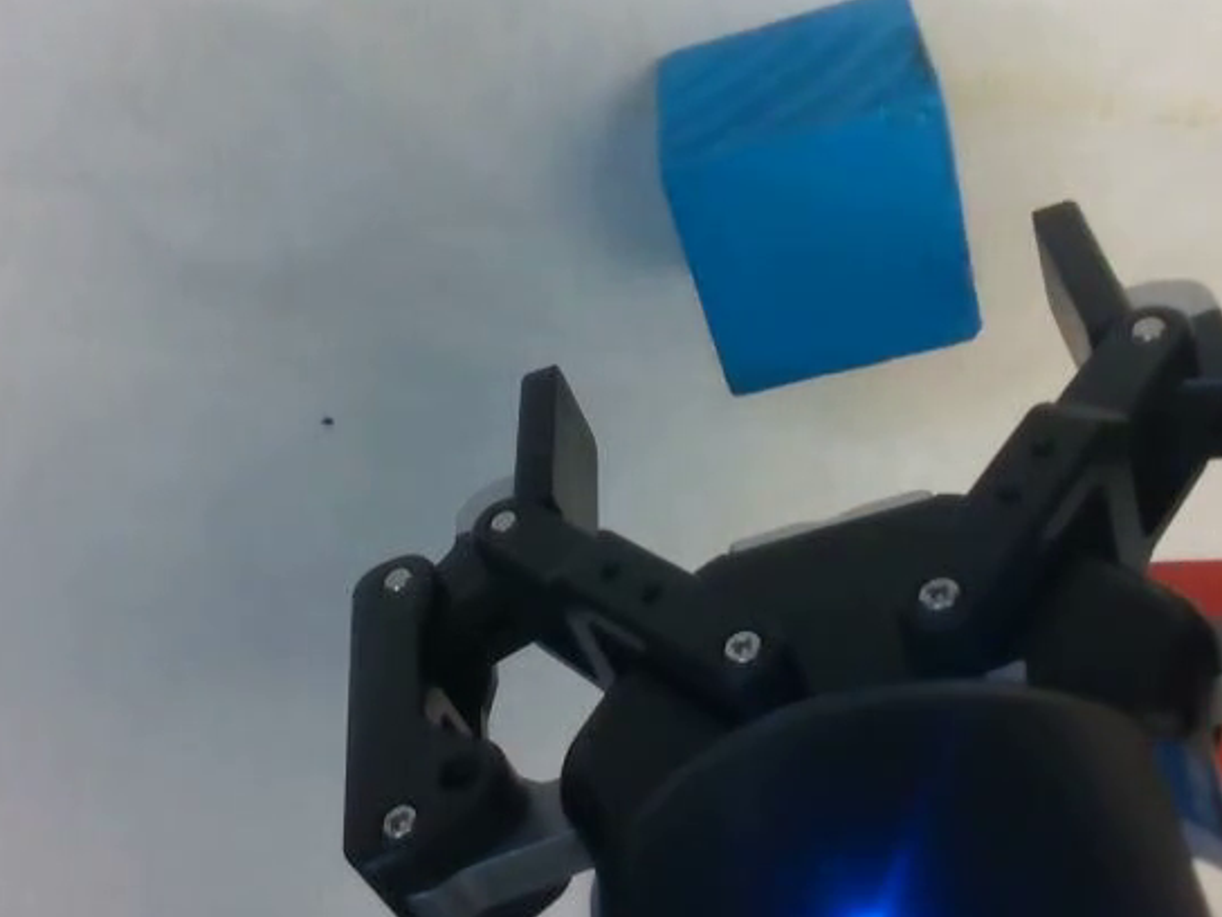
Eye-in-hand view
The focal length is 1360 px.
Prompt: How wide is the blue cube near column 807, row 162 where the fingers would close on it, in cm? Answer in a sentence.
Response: A grasp on the blue cube near column 807, row 162 requires a jaw opening of about 4.7 centimetres.

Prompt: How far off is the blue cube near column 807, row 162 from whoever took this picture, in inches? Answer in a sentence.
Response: The blue cube near column 807, row 162 is at a depth of 9.0 inches.

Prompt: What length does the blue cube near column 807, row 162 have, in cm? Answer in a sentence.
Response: The longest visible dimension of the blue cube near column 807, row 162 is 6.7 centimetres.

